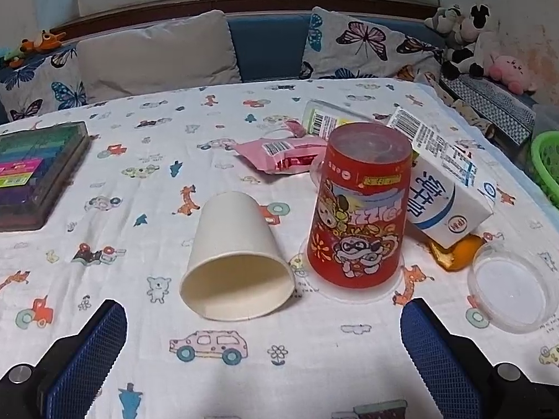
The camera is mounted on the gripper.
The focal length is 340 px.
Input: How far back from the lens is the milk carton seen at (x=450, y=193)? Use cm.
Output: It's about 22.4 centimeters away.
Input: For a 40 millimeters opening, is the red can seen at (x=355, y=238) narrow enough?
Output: No.
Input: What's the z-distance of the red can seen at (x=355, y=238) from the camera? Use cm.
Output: About 21.9 centimeters from the camera.
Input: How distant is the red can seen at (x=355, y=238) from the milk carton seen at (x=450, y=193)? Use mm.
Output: 84 millimeters or so.
